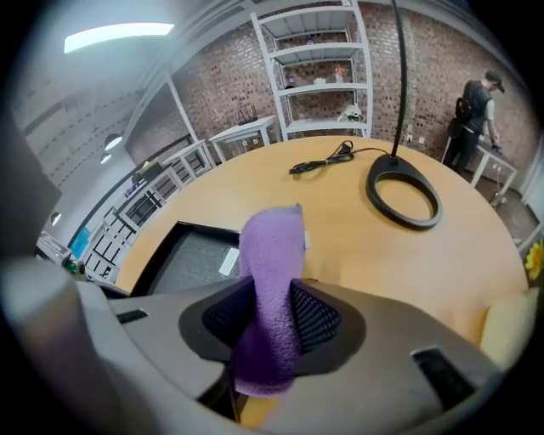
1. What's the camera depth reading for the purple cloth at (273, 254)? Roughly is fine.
I'd estimate 100 mm.
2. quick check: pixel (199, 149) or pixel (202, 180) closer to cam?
That's pixel (202, 180).
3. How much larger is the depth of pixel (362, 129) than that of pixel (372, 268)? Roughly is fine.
Pixel (362, 129) sits 1036 mm further back.
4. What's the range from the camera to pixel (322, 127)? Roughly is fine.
Somewhere near 1227 mm.
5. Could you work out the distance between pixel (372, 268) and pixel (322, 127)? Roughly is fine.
Just about 1591 mm.
